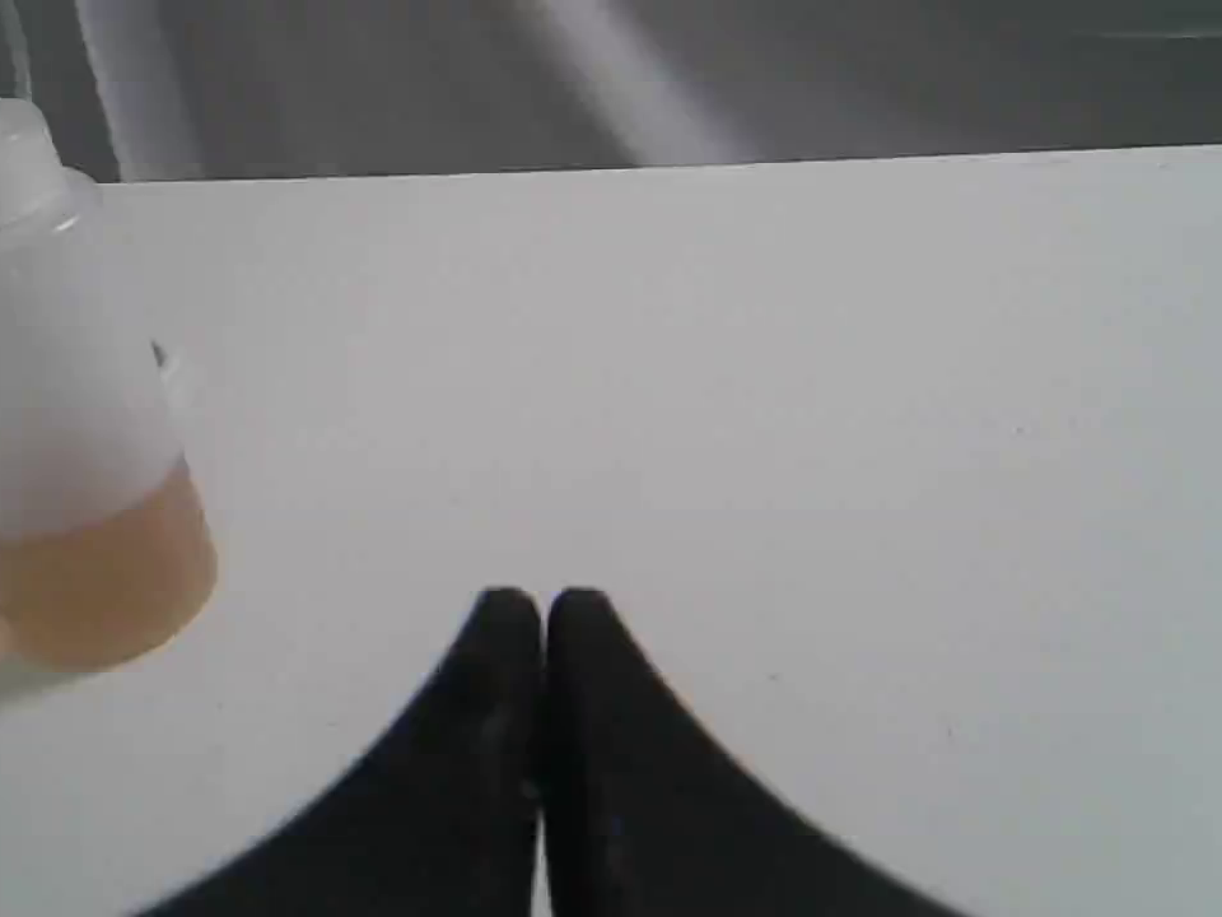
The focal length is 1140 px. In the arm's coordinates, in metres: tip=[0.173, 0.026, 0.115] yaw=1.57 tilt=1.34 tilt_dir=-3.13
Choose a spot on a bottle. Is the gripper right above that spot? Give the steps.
Bottle: at (22, 394)
Going straight down, the gripper lands: below the image
Error right in the image ≈ -0.152 m
Error up in the image ≈ 0.188 m
Image right, in the arm's axes = (cos(yaw), sin(yaw)) = (cos(1.57), sin(1.57)) = (0.001, 1.000)
Image up, in the arm's axes = (-sin(yaw), cos(yaw)) = (-1.000, 0.001)
Move = error right * image right + error up * image up = -0.152 * (0.001, 1.000) + 0.188 * (-1.000, 0.001) = (-0.188, -0.152) m
New position = tip + move = (0.173, 0.026) + (-0.188, -0.152) = (-0.015, -0.126) m
Length of the move = sqrt((-0.188)^2 + (-0.152)^2) = 0.242 m
Lined up (within 0.02 m)? 0.242 >= 0.02, so no
